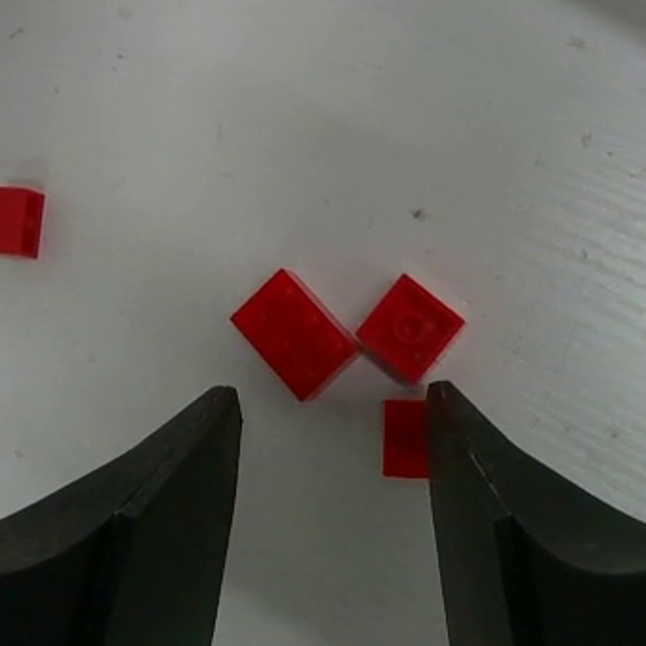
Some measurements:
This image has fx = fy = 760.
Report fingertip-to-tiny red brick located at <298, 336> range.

~1.8 cm

